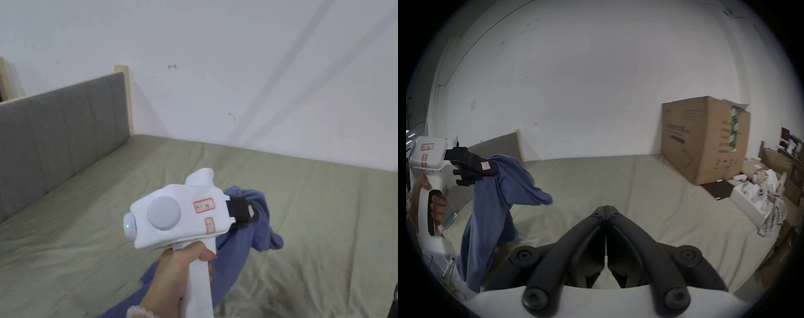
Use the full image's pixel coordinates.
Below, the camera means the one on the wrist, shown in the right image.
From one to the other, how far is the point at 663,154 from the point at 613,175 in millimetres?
609

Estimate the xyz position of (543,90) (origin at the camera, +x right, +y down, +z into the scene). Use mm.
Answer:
(-617, -683, 940)

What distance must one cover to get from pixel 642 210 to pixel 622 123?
803mm

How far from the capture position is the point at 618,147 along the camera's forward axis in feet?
3.647

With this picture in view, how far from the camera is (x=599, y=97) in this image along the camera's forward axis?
961mm

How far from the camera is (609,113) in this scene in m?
1.010

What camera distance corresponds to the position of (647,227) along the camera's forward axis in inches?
13.98

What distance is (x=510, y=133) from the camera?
1084 mm

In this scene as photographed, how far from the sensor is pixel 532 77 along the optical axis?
0.883m

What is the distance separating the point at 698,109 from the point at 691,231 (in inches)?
23.59

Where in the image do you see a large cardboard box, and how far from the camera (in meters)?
(704, 140), 0.460 meters

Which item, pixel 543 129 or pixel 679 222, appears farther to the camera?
pixel 543 129

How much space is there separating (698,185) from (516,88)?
1.851 meters

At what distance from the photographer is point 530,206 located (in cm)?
47.4

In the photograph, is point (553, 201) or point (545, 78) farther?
point (545, 78)

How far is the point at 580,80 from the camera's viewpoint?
907 mm

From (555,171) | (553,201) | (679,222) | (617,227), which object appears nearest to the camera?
(617,227)

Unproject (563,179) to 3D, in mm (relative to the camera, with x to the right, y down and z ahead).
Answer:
(-269, 131, 731)

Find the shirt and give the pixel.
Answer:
(492,204)
